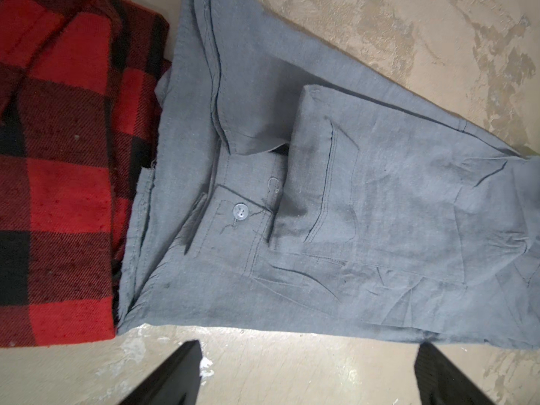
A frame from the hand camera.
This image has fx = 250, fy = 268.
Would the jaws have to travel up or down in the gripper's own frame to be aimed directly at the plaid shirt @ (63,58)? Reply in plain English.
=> In the tool frame, pointing straight at the plaid shirt @ (63,58) requires the gripper to move up.
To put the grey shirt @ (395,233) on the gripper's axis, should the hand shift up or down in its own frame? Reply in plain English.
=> For pointing at the grey shirt @ (395,233), the required vertical shift in the end effector's frame is down.
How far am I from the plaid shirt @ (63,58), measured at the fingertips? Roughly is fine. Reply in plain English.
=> From the fingertips, the distance to the plaid shirt @ (63,58) comes to 179 millimeters.
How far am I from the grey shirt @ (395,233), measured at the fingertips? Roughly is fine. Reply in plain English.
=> From the fingertips, the distance to the grey shirt @ (395,233) comes to 205 millimeters.
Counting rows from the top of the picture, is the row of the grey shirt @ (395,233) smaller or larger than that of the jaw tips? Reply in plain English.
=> The row number is smaller for the grey shirt @ (395,233).
